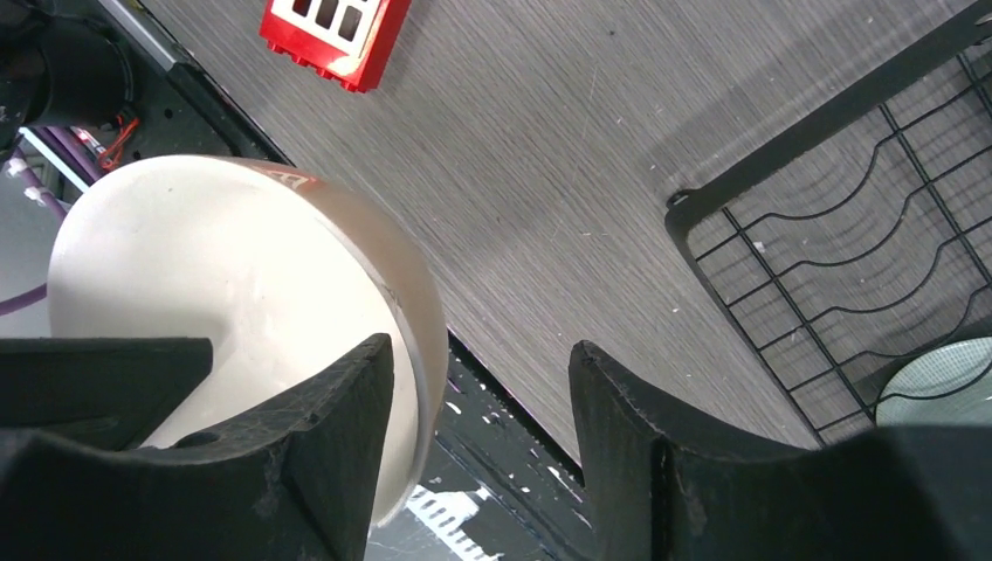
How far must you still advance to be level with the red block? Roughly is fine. Approximately 8 in
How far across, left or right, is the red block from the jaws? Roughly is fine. 3 in left
